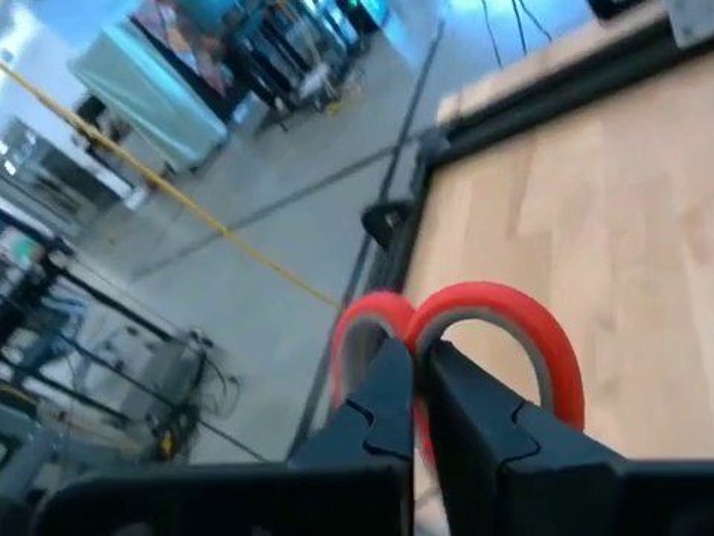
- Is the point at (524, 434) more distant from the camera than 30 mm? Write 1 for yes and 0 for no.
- 1
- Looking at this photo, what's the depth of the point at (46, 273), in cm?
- around 233.5 cm
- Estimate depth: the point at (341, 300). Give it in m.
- around 2.088 m
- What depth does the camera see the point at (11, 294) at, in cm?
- around 216.4 cm
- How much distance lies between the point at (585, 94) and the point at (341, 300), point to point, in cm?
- around 167.8 cm
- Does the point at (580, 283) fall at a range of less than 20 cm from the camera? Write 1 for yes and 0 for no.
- 0
